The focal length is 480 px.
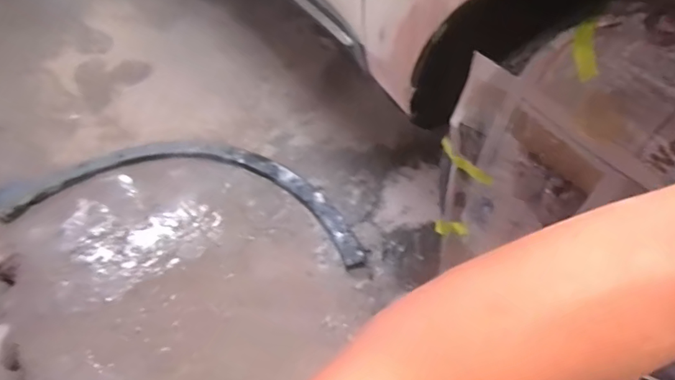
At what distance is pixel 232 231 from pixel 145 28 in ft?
2.314

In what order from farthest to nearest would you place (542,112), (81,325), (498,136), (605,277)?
1. (81,325)
2. (498,136)
3. (542,112)
4. (605,277)

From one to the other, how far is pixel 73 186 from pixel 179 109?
0.968 ft

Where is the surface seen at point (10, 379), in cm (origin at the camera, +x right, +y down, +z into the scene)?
(-74.4, 43.1, 111.3)

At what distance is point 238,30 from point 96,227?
2.267ft

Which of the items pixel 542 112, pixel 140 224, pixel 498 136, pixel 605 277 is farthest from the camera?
pixel 140 224

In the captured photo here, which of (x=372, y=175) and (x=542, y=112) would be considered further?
(x=372, y=175)

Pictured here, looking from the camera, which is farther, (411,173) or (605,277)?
(411,173)

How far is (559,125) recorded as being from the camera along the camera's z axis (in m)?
0.481

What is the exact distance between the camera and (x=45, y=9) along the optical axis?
1408 millimetres

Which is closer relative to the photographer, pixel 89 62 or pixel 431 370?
pixel 431 370

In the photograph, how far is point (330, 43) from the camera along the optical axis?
1.319 meters

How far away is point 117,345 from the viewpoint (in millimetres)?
891

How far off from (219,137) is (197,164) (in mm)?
88

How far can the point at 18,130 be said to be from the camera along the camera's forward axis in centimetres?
121.9

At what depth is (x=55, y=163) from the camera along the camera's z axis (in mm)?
1136

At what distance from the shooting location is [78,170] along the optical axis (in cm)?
110.2

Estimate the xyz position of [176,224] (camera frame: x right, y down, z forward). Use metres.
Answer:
(-0.344, 0.073, 1.040)

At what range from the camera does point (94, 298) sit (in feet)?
3.114

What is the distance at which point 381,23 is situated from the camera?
2.035 feet

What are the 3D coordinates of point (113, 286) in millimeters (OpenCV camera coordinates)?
(-442, 190, 959)

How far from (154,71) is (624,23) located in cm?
115.3

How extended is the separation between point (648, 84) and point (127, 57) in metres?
1.275
